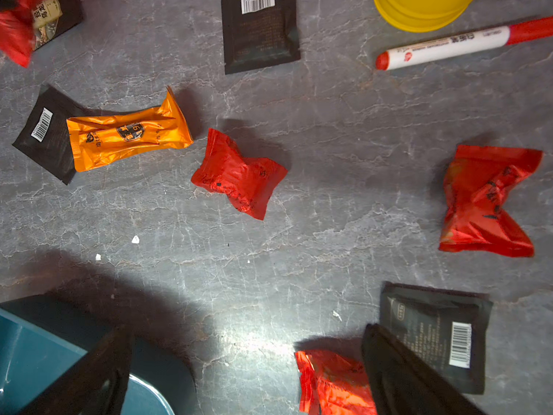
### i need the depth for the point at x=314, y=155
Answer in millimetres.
257mm

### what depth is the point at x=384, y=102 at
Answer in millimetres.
258mm

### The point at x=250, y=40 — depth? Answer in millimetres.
258mm

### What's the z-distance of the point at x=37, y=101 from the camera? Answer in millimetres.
260mm

